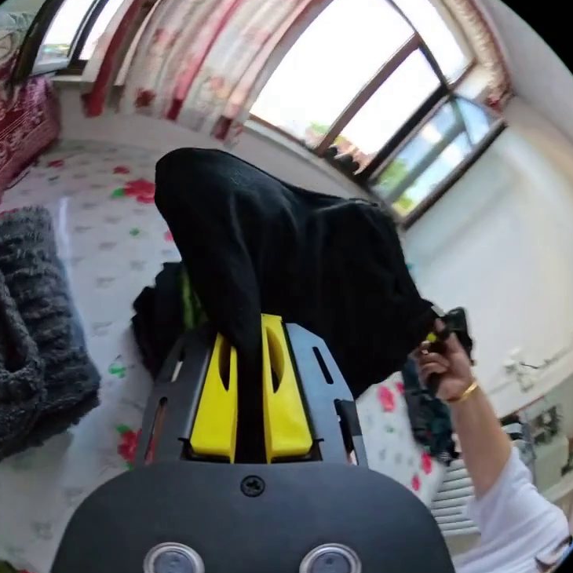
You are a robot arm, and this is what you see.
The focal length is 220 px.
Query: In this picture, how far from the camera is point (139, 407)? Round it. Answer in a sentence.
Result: The depth of point (139, 407) is 14 inches.
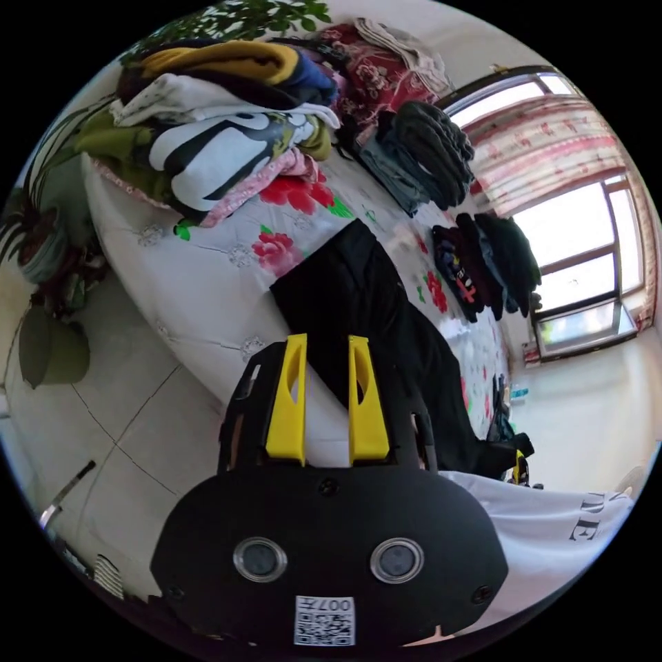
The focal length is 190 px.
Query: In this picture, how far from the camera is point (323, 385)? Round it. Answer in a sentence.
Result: The depth of point (323, 385) is 11 inches.
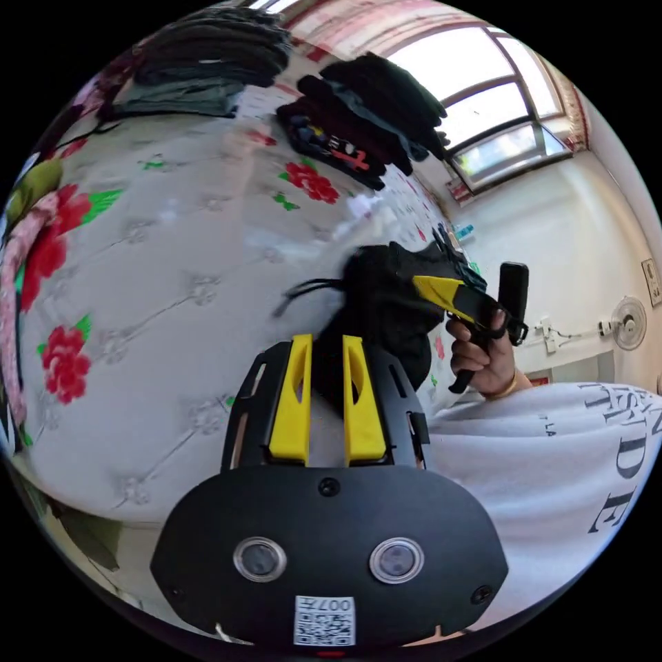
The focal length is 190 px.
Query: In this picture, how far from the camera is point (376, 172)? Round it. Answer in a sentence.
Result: The depth of point (376, 172) is 23 inches.
